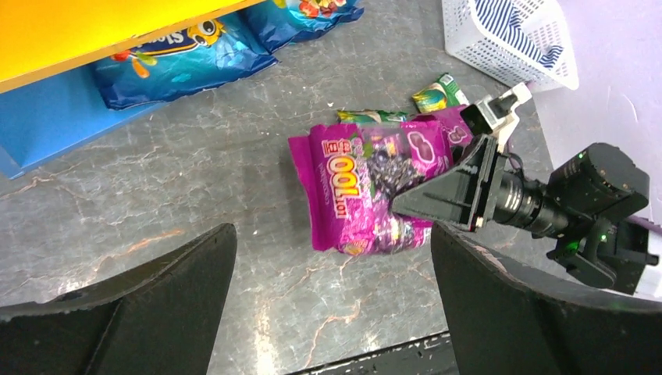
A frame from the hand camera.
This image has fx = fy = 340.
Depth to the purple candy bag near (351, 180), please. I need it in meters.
It's roughly 0.332 meters from the lens.
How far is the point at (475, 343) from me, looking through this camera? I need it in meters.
0.102 meters from the camera.
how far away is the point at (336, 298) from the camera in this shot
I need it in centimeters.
Roughly 42.7 centimeters.
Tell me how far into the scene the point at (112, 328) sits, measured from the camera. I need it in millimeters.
The depth is 66 millimeters.
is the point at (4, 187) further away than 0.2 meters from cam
Yes
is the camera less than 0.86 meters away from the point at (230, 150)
Yes
